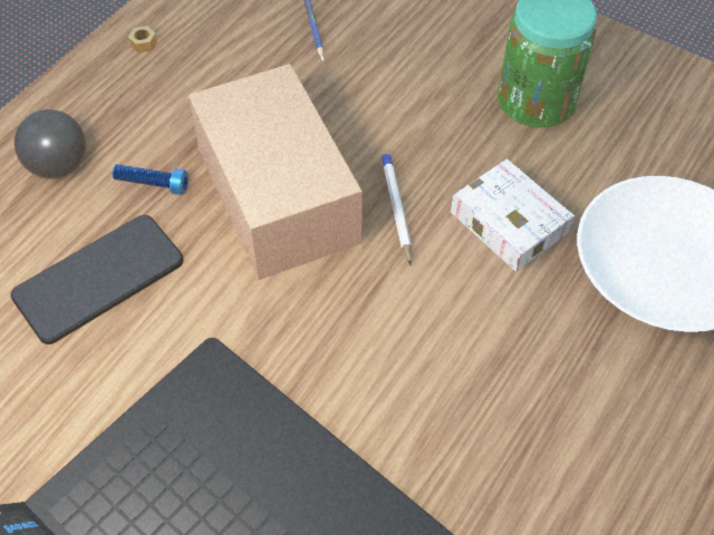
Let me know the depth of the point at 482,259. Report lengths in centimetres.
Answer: 89 cm
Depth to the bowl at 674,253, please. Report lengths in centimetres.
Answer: 89 cm
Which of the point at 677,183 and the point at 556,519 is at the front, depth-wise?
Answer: the point at 556,519
